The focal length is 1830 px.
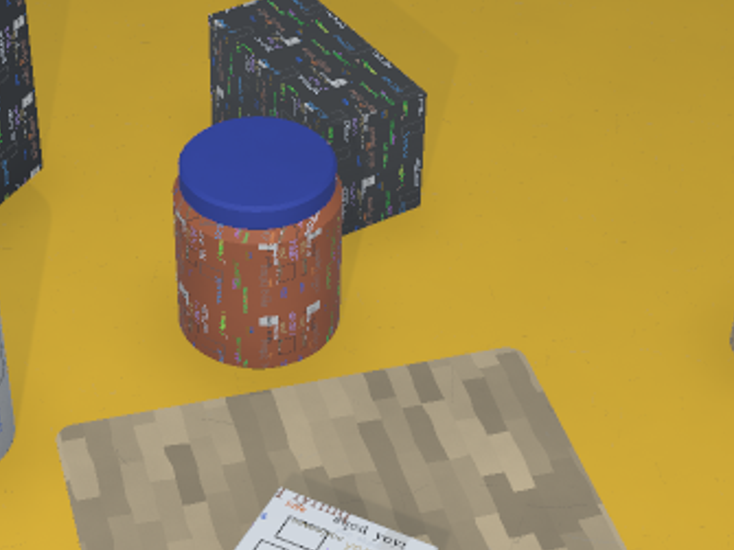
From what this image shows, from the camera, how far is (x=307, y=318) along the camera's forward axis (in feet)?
3.164

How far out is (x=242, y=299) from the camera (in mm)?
944

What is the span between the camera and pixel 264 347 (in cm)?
96.5

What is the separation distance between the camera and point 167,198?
109.5 cm

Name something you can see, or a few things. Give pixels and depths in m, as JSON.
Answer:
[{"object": "jar", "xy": [257, 242], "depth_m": 0.920}]

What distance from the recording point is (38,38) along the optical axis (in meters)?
1.224

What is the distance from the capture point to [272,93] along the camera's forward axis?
1.060 m

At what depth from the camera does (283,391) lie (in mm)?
970

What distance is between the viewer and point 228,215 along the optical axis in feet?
3.003
